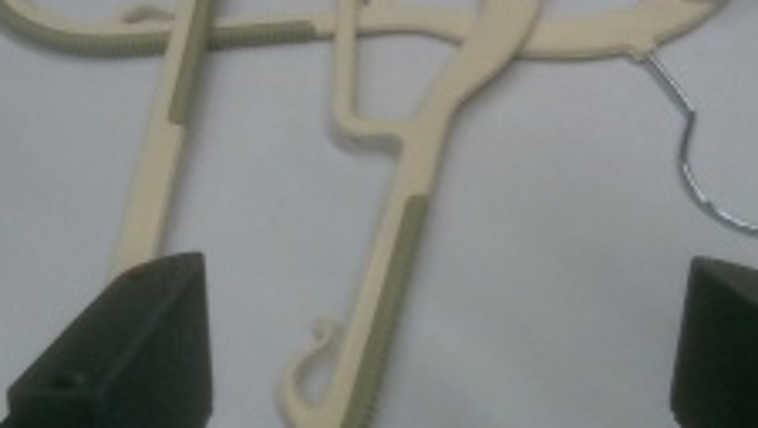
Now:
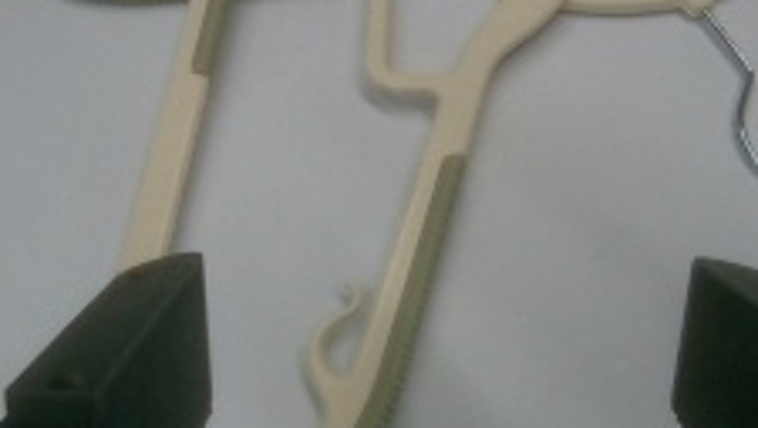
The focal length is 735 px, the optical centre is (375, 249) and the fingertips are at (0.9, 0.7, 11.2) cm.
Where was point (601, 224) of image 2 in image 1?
[558, 256]
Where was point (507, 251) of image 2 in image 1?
[469, 284]
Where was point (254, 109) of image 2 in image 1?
[228, 156]
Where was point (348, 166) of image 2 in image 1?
[318, 208]
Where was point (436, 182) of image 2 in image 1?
[401, 221]
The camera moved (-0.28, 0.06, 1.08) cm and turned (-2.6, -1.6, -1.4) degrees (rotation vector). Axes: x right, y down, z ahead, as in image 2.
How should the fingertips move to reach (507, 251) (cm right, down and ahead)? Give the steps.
Same point in image 1: (469, 284)
Lens distortion: small
Corrected for the turn = (469, 284) rotated by (2.6, 1.6, 1.4) degrees = (489, 253)
Shift in x = 489 - 507 = -18 px
Pixels from centre = 489 - 375 = 114 px
Depth = (focal length * move right - pixels from centre * move ahead) / shift = (735 * (-0.28) - 114 * 1.08) / (-18) = (-205.8 - 123.12) / (-18) = -328.92 / (-18) = 18.3 cm
Right of the camera = (x - centre x) * depth / focal length = (507 - 375) * 18.3 / 735 = 3.3 cm
Down from the camera = (y - centre y) * depth / focal length = (251 - 249) * 18.3 / 735 = 0.0 cm
Offset = (right, down, depth) - fingertips = (3.3, 0.0, 18.3) - (0.9, 0.7, 11.2) = (2.4, -0.7, 7.1) cm
Would the fingertips close on that exact spot? no
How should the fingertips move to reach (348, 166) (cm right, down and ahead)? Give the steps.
Same point in image 1: (318, 208)
Lens distortion: small
Corrected for the turn = (318, 208) rotated by (2.6, 1.6, 1.4) degrees = (340, 173)
Shift in x = 340 - 348 = -8 px, too small to triangulate
Depth: about 20.4 cm
Right of the camera = (x - centre x) * depth / focal length = (348 - 375) * 20.4 / 735 = -0.7 cm
Down from the camera = (y - centre y) * depth / focal length = (166 - 249) * 20.4 / 735 = -2.3 cm
Offset = (right, down, depth) - fingertips = (-0.7, -2.3, 20.4) - (0.9, 0.7, 11.2) = (-1.6, -3.0, 9.2) cm
Would the fingertips close on that exact spot? no
